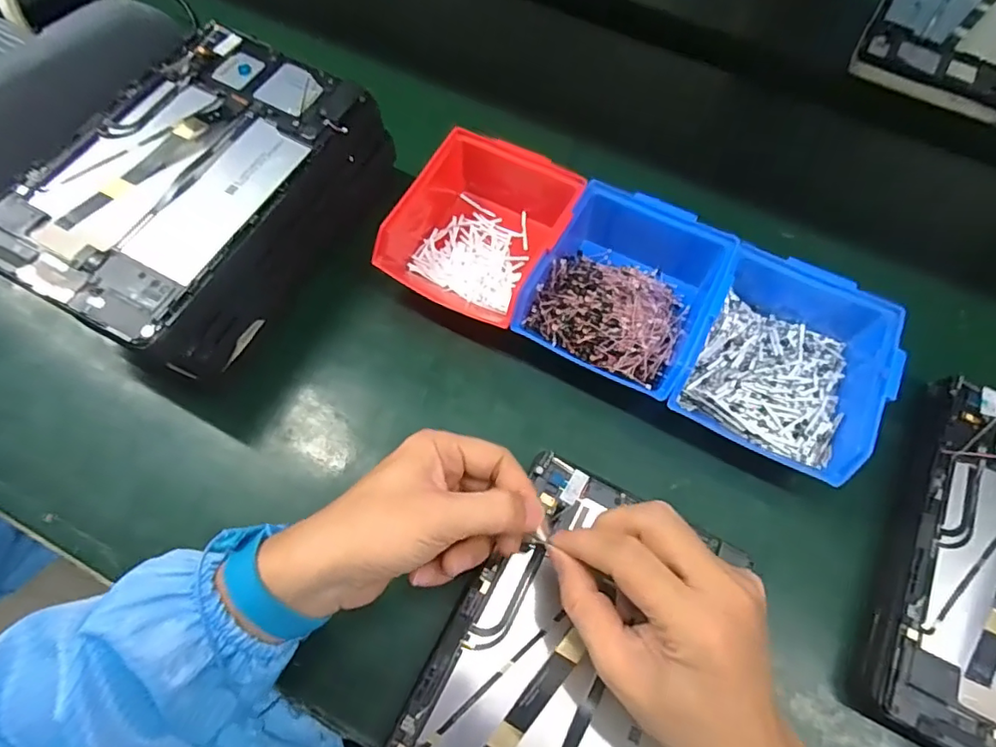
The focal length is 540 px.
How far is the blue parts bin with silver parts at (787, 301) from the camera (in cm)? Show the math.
Endpoints: (691, 359), (875, 444)
Actual size ≈ 14.7 cm
Size in the image = √((875 − 691)² + (444 − 359)²) = 203 px
Distance from the camera = focal length × actual size ÷ size in the image = 540 × 14.7 ÷ 203 = 39.1 cm
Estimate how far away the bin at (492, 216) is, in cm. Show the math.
Endpoints: (519, 146), (430, 300)
Actual size ≈ 14.5 cm
Size in the image = √((519 − 430)² + (300 − 146)²) = 178 px
Distance from the camera = focal length × actual size ÷ size in the image = 540 × 14.5 ÷ 178 = 44.0 cm
